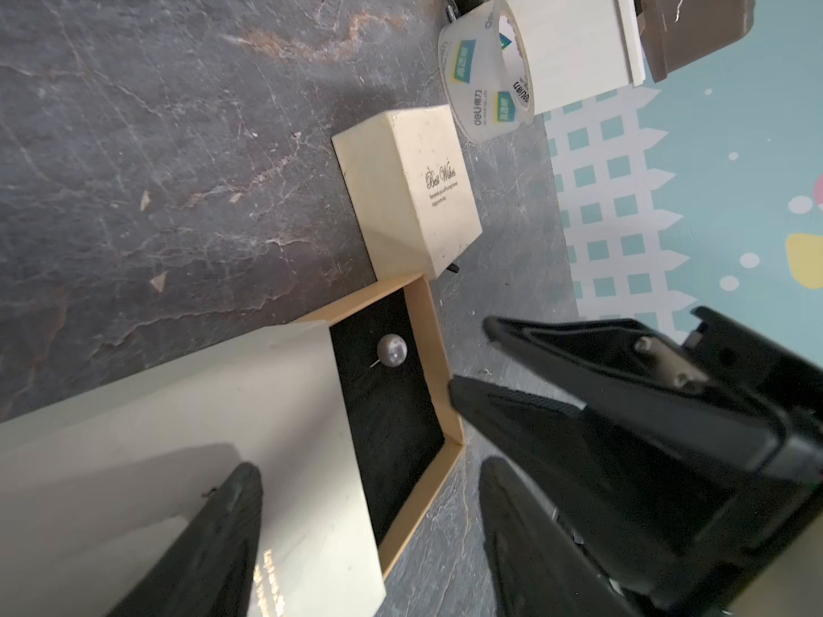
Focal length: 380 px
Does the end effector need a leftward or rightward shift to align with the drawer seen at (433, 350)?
Right.
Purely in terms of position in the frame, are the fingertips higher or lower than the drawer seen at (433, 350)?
Lower.
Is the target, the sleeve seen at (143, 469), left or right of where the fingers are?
Left.
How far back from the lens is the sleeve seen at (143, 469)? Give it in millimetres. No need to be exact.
Around 79 mm.
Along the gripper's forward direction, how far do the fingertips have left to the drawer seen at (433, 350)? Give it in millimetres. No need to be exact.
Around 92 mm.
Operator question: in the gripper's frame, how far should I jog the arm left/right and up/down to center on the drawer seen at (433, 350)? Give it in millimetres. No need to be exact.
Right by 33 mm, then down by 34 mm.
